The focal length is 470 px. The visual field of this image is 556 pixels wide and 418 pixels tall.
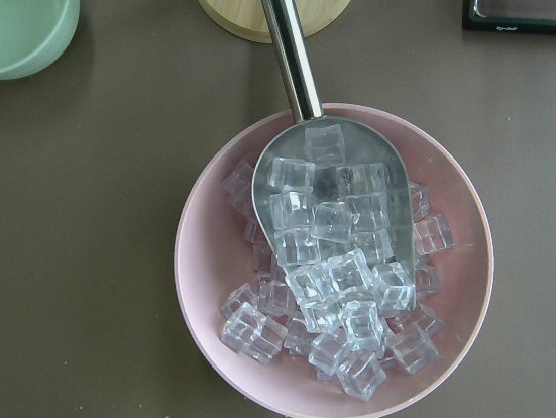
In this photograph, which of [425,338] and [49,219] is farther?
[49,219]

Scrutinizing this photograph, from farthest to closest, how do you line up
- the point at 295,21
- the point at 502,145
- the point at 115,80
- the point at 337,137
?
the point at 115,80 > the point at 502,145 > the point at 337,137 > the point at 295,21

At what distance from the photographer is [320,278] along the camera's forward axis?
0.299 m

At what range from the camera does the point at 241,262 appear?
1.206ft

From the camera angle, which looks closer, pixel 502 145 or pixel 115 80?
pixel 502 145

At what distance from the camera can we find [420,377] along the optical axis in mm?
294

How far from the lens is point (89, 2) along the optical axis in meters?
0.417

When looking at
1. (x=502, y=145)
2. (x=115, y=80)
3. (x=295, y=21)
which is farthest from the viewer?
(x=115, y=80)

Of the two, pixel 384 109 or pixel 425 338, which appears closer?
pixel 425 338

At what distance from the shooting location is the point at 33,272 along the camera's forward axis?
401mm

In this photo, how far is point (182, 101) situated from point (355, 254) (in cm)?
21.0

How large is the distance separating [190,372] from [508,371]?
25.8 centimetres

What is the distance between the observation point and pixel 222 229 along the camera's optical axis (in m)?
0.344

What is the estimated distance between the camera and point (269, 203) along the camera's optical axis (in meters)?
0.305

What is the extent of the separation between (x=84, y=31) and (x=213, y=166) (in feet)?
0.709

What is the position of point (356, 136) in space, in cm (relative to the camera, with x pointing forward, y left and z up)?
(29.0, -4.9, 4.5)

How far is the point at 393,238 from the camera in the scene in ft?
0.971

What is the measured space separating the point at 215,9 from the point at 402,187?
0.228 meters

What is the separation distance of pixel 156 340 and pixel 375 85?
0.282 metres

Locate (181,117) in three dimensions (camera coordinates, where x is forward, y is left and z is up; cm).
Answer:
(40.3, 8.3, 7.8)

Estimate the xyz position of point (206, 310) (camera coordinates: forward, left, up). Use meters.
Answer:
(0.317, 0.049, -0.069)

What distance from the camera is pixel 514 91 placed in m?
0.385

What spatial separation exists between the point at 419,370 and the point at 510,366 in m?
0.119
